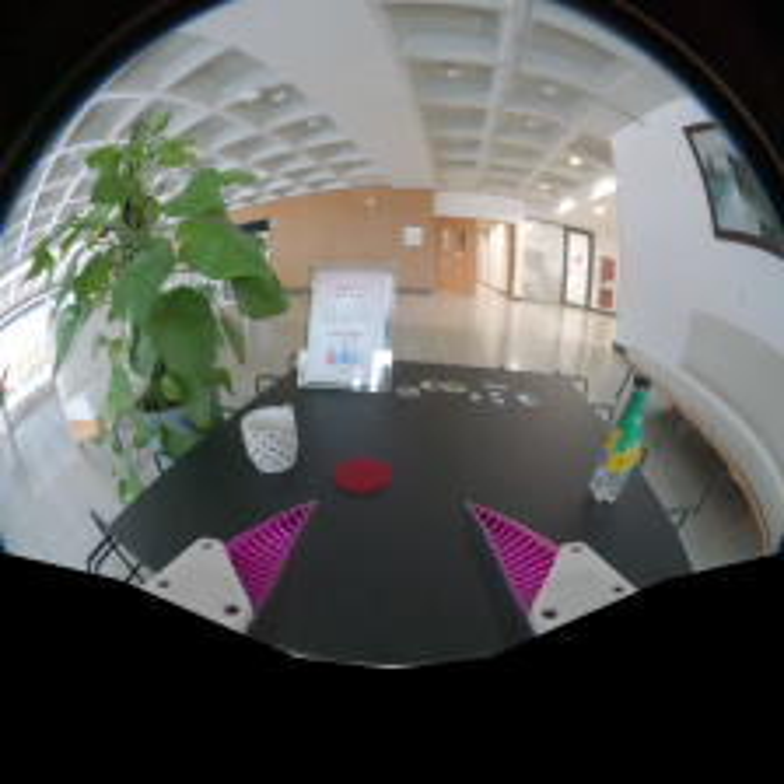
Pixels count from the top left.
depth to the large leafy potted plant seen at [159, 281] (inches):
15.3
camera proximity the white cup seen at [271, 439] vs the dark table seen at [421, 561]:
dark table
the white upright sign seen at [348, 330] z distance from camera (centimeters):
77.6
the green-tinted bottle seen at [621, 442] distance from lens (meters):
0.344
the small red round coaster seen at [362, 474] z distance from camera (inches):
18.5
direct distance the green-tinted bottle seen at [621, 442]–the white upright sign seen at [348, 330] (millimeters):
661
